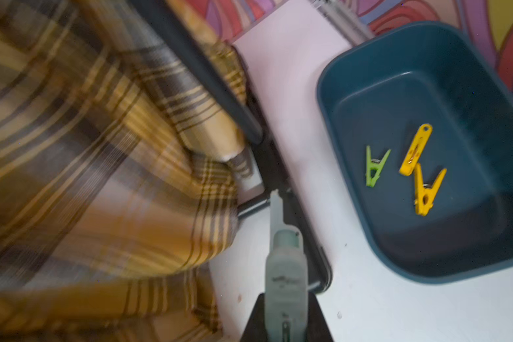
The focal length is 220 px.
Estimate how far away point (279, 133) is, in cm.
33.7
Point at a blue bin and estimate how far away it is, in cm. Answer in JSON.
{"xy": [414, 78], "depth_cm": 29.4}
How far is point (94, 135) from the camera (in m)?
0.19
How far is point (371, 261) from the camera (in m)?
0.26
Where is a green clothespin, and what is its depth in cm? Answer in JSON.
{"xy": [373, 164], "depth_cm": 27.4}
